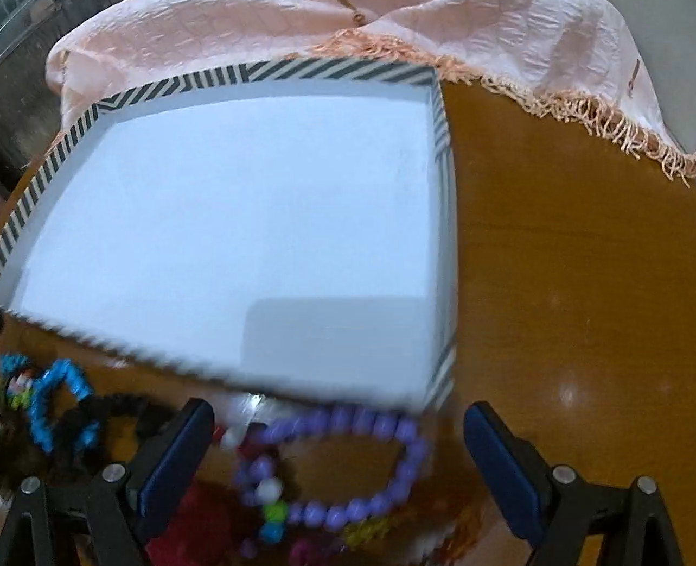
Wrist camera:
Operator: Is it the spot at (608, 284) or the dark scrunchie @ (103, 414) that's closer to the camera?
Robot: The dark scrunchie @ (103, 414).
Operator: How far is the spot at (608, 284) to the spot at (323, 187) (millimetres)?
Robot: About 183 millimetres.
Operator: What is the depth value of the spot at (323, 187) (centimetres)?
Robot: About 19.0 centimetres.
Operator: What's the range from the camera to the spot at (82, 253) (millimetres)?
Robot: About 184 millimetres.
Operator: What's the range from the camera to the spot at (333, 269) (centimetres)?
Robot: About 16.5 centimetres.
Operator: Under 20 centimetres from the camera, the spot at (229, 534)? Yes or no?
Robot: Yes.
